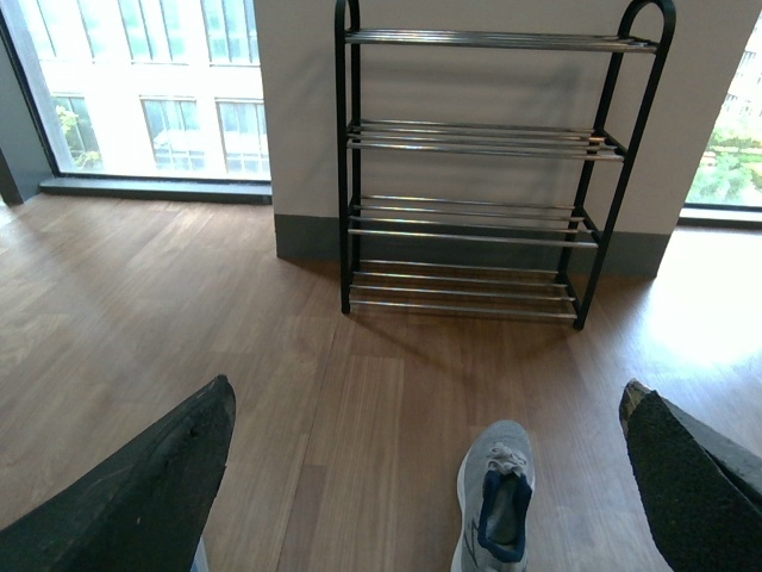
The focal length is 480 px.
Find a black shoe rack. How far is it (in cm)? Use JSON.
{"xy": [543, 294], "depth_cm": 107.0}
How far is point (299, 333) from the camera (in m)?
0.919
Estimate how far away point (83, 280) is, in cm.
107.3
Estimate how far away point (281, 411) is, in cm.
75.2
